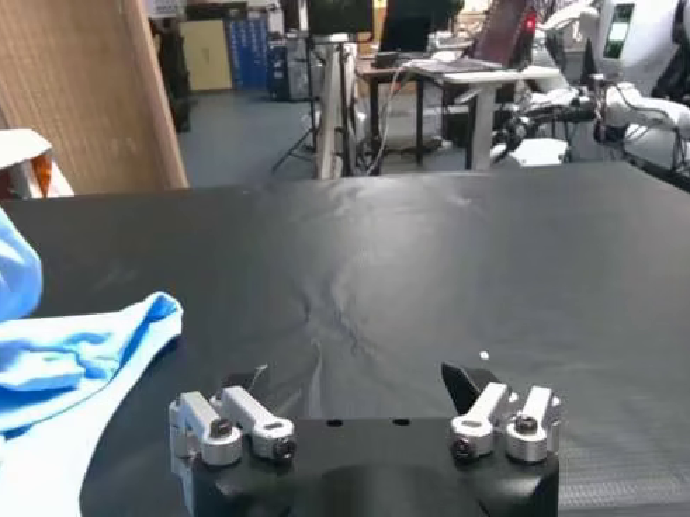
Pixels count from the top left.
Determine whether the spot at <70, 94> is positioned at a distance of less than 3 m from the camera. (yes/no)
yes
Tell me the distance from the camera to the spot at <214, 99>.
Seen from the camera, the spot at <214, 99> lies at a depth of 6.39 m.
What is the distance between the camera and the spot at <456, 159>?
The spot at <456, 159> lies at roughly 3.42 m from the camera.
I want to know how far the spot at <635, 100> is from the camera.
The z-distance from the camera to the spot at <635, 100> is 1.29 m.
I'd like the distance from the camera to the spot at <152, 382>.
In this image, the depth of the spot at <152, 382> is roughly 0.30 m.
